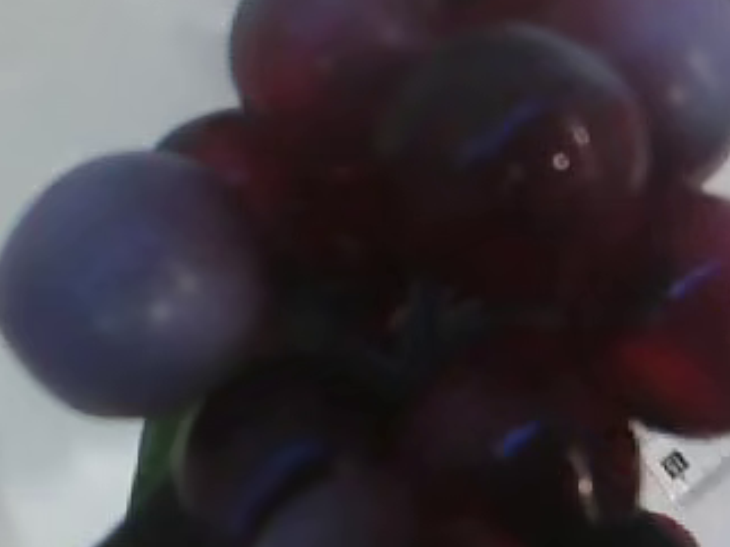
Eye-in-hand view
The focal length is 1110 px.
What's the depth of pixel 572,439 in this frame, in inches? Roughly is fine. Depth: 3 in.
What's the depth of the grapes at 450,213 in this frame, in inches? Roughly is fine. Depth: 3 in.
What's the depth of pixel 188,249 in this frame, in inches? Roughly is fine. Depth: 3 in.
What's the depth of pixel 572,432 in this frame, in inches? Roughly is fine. Depth: 3 in.
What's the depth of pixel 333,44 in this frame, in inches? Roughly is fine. Depth: 3 in.
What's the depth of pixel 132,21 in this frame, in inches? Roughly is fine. Depth: 9 in.
